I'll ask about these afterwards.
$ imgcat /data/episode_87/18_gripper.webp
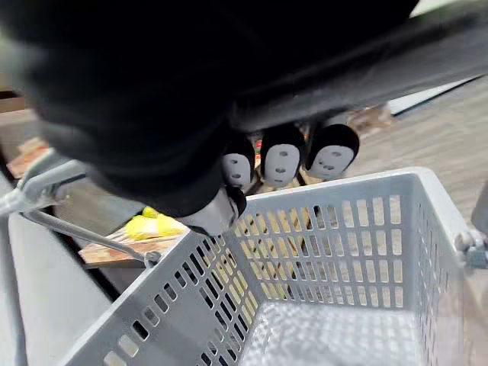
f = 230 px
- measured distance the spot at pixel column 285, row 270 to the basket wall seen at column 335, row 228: 0.108 m.
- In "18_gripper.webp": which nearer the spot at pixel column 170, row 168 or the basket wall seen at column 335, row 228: The spot at pixel column 170, row 168.
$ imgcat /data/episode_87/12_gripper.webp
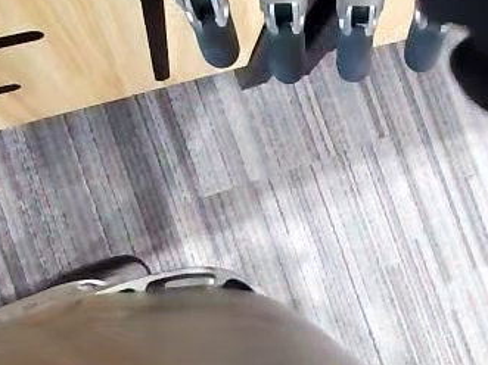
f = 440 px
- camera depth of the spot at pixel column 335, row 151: 0.677 m.
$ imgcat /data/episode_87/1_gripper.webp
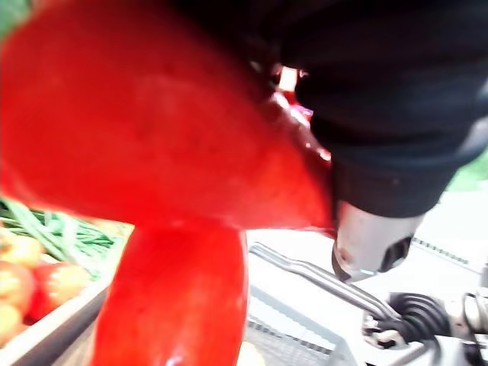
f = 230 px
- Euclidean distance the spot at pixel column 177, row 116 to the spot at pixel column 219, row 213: 0.036 m.
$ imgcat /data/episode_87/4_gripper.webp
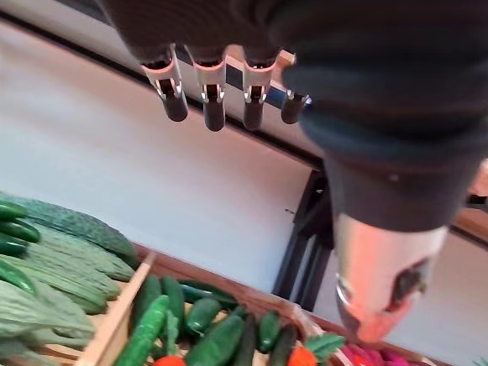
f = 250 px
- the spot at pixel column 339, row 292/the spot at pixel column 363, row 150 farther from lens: The spot at pixel column 339, row 292.
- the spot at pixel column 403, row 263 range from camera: 0.071 m.
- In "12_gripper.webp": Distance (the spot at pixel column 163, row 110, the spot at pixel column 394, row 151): 0.358 m.
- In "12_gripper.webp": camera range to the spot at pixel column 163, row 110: 0.687 m.
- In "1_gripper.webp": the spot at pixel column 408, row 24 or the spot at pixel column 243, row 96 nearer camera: The spot at pixel column 408, row 24.
